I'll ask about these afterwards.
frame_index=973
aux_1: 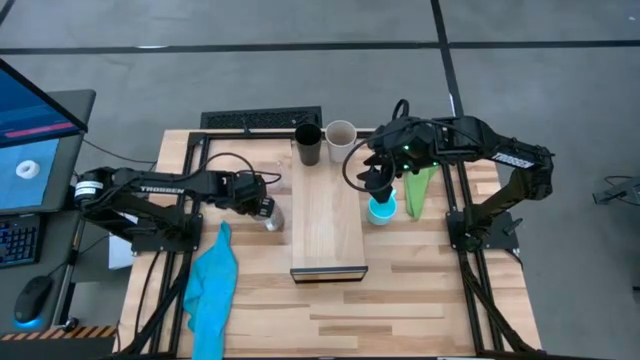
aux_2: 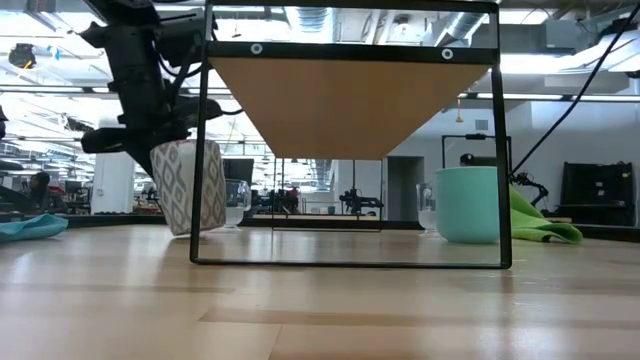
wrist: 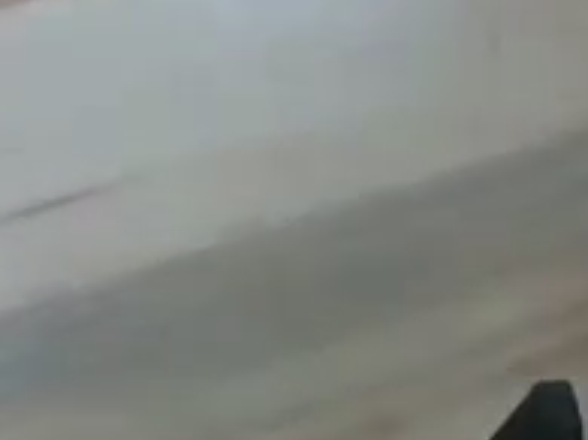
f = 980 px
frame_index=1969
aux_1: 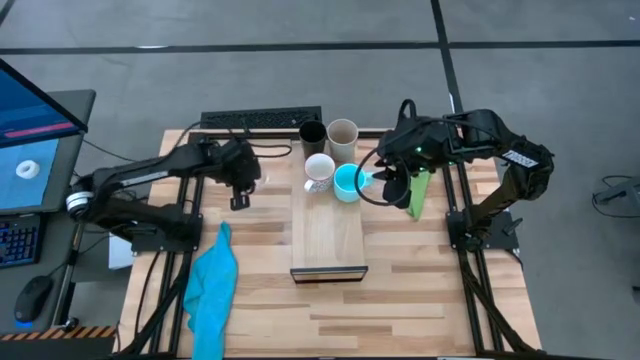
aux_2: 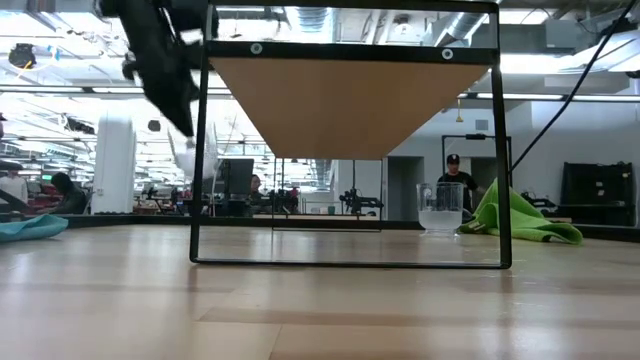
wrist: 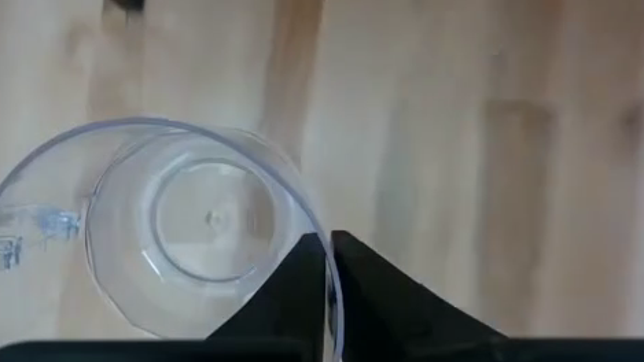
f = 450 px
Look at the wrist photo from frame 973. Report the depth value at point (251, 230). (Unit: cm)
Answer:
It's roughly 16.2 cm from the lens.
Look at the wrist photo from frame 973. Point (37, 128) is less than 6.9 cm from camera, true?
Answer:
No.
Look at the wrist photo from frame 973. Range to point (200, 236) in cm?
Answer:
Estimated at 16.2 cm.
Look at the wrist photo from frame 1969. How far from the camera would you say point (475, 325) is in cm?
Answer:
The camera is 6.5 cm from point (475, 325).
